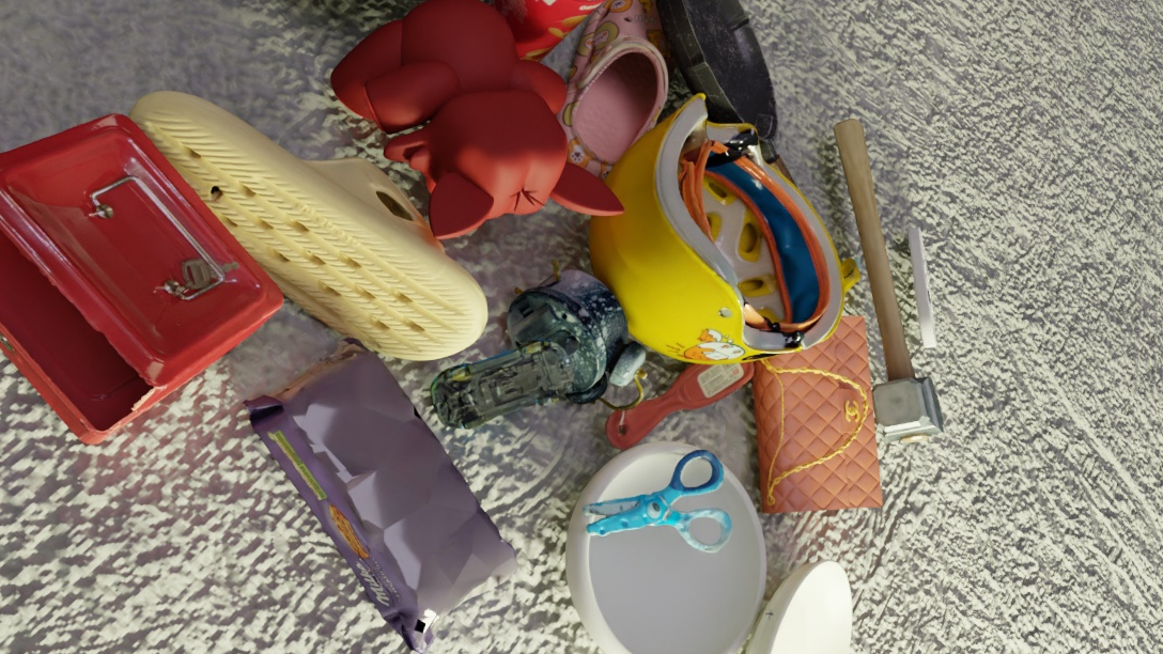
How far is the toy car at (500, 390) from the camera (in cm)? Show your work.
Edge pixels: (431, 402), (568, 361)
Physical size across the line of sight ≈ 10.6 cm
Size in the image = √((568 − 431)² + (402 − 361)²) = 143 px
Focal length ≈ 980 px
Depth = focal length × physical size ÷ size in the image = 980 × 10.6 ÷ 143 = 72.6 cm
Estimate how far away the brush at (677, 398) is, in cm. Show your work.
Edge pixels: (607, 438), (750, 363)
Physical size across the line of sight ≈ 13.6 cm
Size in the image = √((750 − 607)² + (438 − 363)²) = 161 px
Depth = focal length × physical size ÷ size in the image = 980 × 13.6 ÷ 161 = 82.8 cm
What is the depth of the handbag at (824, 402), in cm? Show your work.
Edge pixels: (844, 316), (859, 507)
Physical size across the line of sight ≈ 17.2 cm
Size in the image = √((859 − 844)² + (507 − 316)²) = 192 px
Depth = focal length × physical size ÷ size in the image = 980 × 17.2 ÷ 192 = 87.8 cm
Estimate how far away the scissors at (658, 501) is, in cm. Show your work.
Edge pixels: (583, 512), (727, 513)
Physical size across the line of sight ≈ 10.6 cm
Size in the image = √((727 − 583)² + (513 − 512)²) = 144 px
Depth = focal length × physical size ÷ size in the image = 980 × 10.6 ÷ 144 = 72.1 cm
